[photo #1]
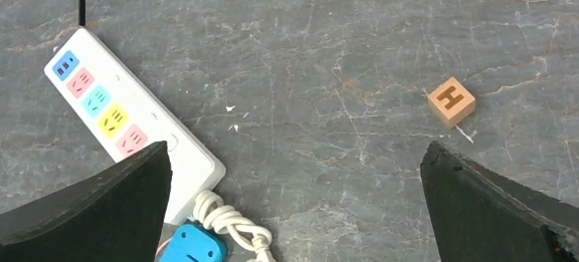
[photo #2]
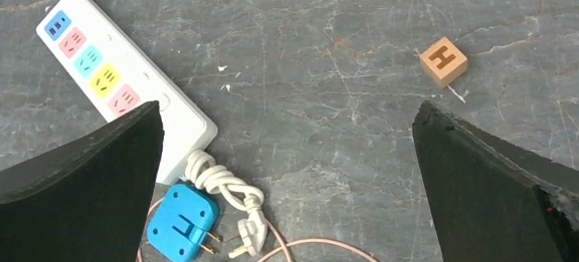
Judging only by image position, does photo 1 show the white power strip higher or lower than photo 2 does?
lower
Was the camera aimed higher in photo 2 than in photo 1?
no
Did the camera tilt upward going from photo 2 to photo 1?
yes
